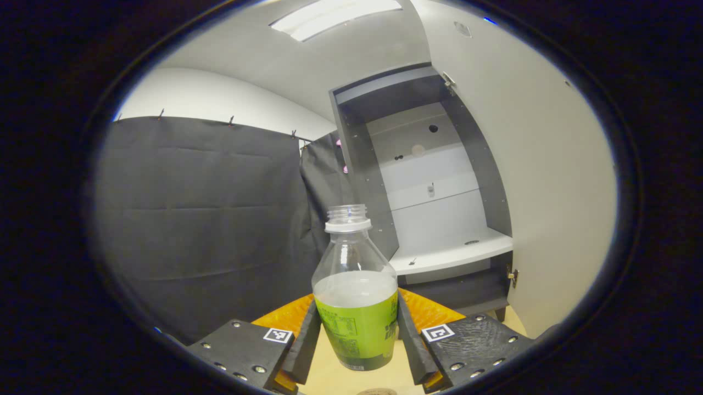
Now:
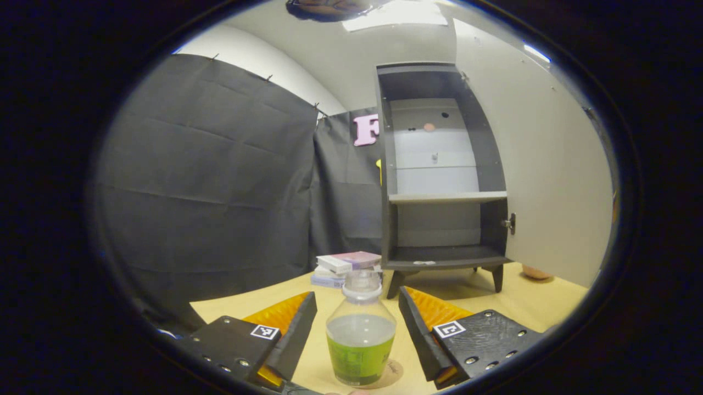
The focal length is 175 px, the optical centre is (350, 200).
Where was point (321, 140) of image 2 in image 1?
[308, 174]
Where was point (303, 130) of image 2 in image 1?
[288, 167]
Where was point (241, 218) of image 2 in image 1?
[255, 278]
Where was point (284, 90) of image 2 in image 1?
[253, 129]
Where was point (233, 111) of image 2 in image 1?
[206, 174]
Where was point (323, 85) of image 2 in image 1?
[297, 104]
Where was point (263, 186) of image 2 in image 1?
[266, 242]
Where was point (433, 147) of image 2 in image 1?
[427, 176]
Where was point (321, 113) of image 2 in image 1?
[302, 140]
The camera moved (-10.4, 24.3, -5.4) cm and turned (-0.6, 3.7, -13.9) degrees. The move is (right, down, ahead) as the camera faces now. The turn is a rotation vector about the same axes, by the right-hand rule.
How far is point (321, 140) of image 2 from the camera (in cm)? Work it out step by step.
Match in image 1: (308, 174)
Lens distortion: too large to triangulate
Estimated depth ≈ 138.8 cm
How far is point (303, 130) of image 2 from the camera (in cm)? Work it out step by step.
Match in image 1: (288, 167)
Lens distortion: too large to triangulate
Estimated depth ≈ 135.0 cm
